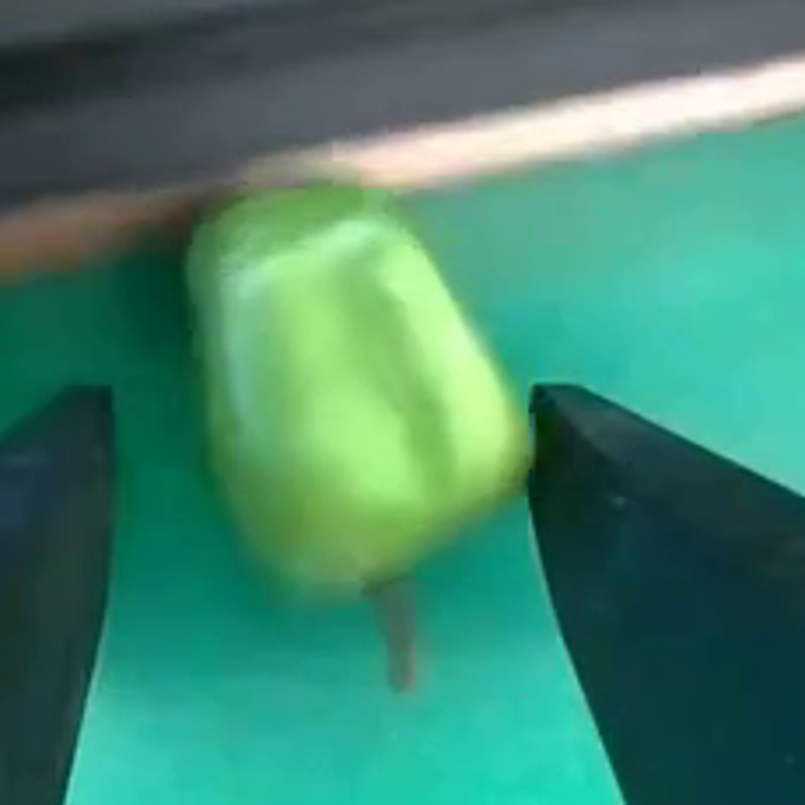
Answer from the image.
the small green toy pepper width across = 2.7 centimetres
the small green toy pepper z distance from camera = 9.8 centimetres
